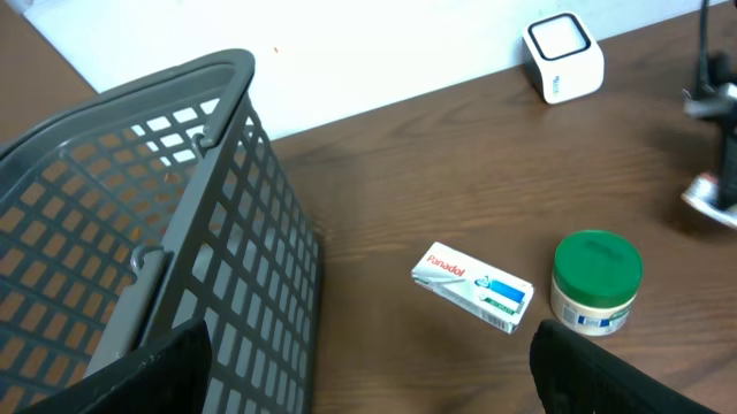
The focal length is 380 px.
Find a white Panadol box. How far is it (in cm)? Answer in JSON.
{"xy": [469, 282], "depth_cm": 39.5}
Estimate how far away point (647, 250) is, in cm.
38.9
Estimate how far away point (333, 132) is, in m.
0.715
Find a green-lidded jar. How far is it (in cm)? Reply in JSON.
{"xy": [597, 269], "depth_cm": 30.7}
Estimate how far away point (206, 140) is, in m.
0.250
